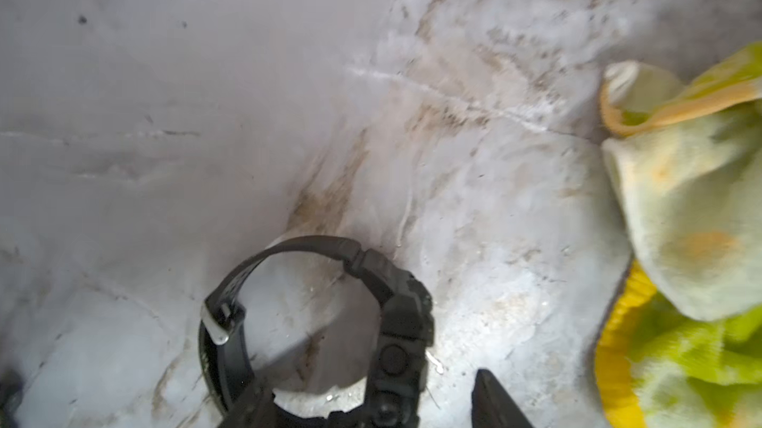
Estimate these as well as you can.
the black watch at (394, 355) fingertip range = 1cm.
